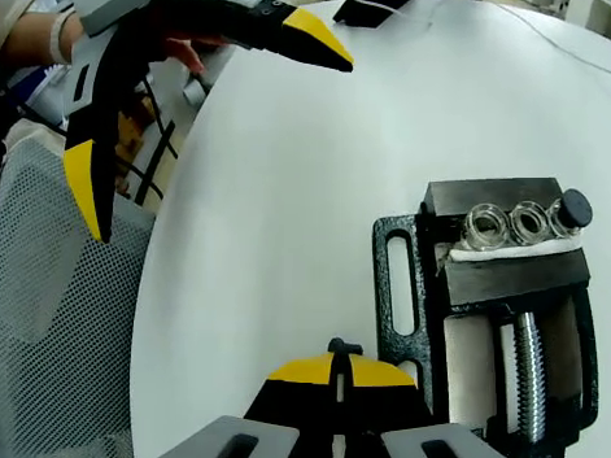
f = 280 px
(1) If I'm looking through this camera, how far away is the spot at pixel 536,205?
Solution: roughly 0.094 m
(2) What's the range from the camera to the spot at pixel 309,87?
Solution: roughly 0.252 m
(3) Tell me the distance from the camera to the spot at pixel 254,370.
Solution: roughly 0.143 m
(4) how far apart the spot at pixel 536,205 and the spot at pixel 155,389
Solution: roughly 0.255 m
(5) Work out how far the spot at pixel 340,260 is from the camera's viewpoint.
Solution: roughly 0.161 m
